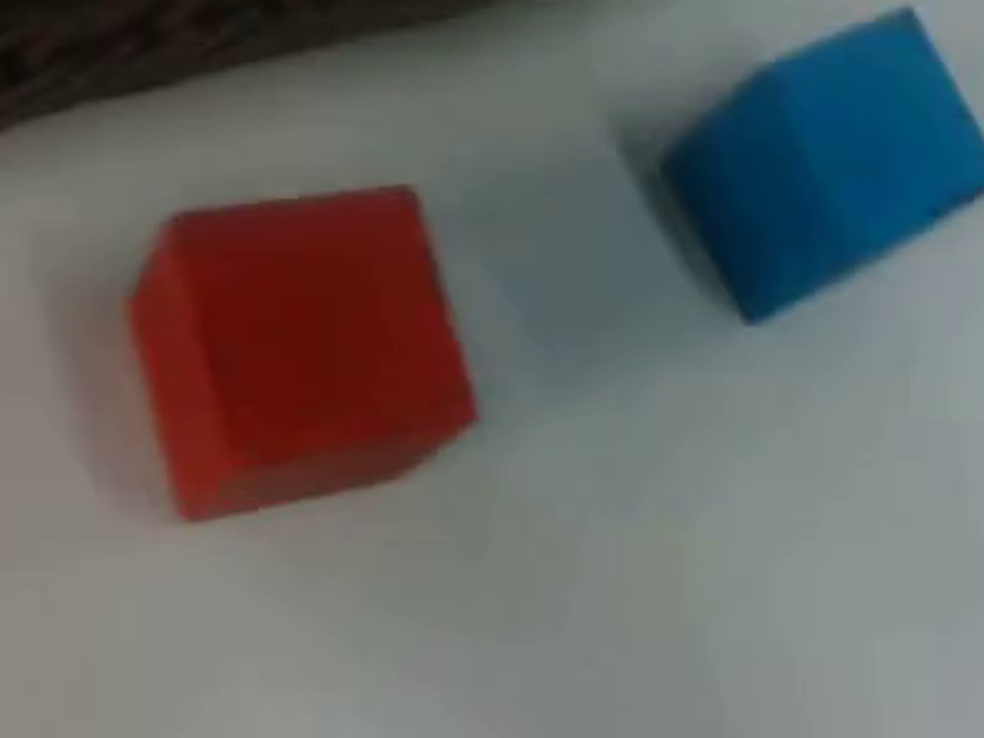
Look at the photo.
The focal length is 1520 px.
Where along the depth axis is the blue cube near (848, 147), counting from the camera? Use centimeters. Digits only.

34.5

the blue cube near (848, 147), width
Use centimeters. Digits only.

4.8

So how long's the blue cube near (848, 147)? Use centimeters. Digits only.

6.8

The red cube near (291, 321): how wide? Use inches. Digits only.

2.5

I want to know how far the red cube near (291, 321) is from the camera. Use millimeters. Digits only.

280

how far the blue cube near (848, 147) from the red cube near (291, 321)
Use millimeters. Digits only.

140

